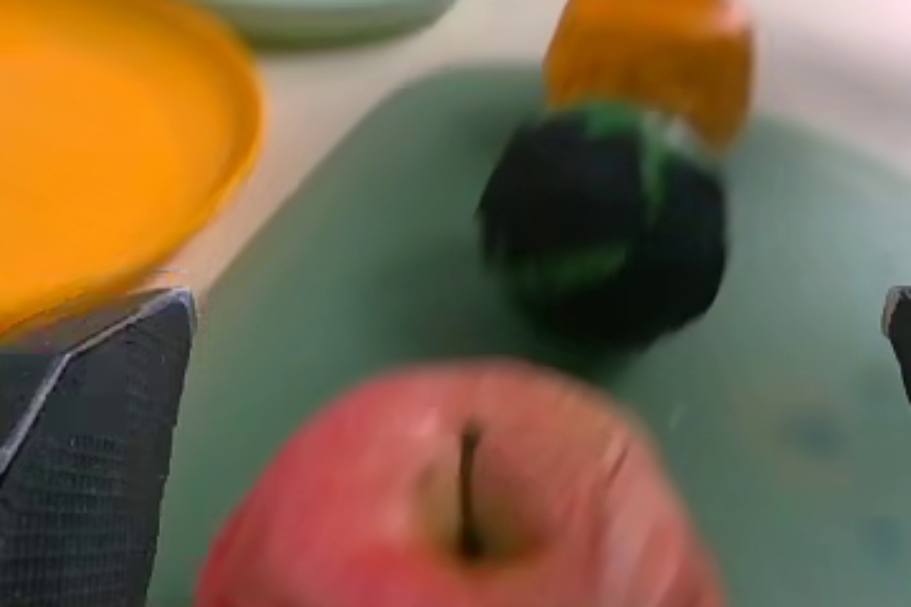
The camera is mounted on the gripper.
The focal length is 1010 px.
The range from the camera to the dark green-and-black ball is 23 cm.
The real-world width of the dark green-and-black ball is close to 6 cm.
